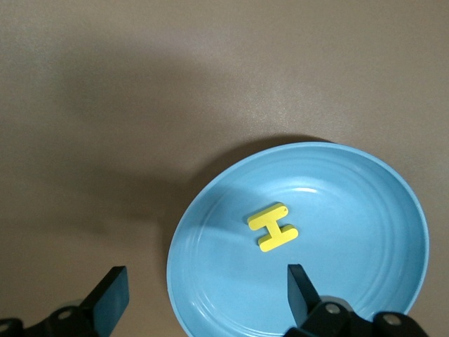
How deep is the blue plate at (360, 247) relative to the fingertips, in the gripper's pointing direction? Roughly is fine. The blue plate: 6 cm.
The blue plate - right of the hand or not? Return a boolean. true
